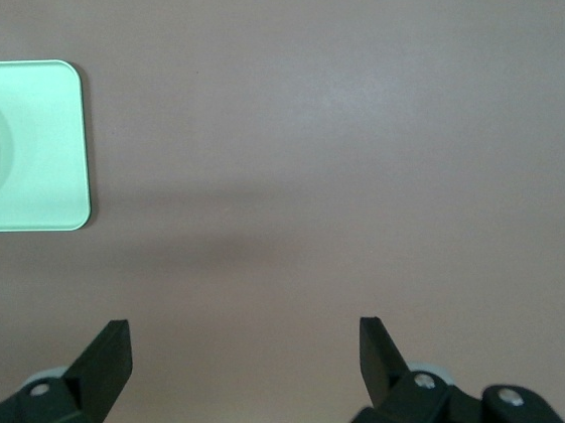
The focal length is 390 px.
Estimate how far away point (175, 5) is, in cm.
58.1
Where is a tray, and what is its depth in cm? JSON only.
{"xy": [34, 188], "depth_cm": 62.0}
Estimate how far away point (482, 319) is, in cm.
62.2
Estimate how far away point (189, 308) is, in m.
0.637
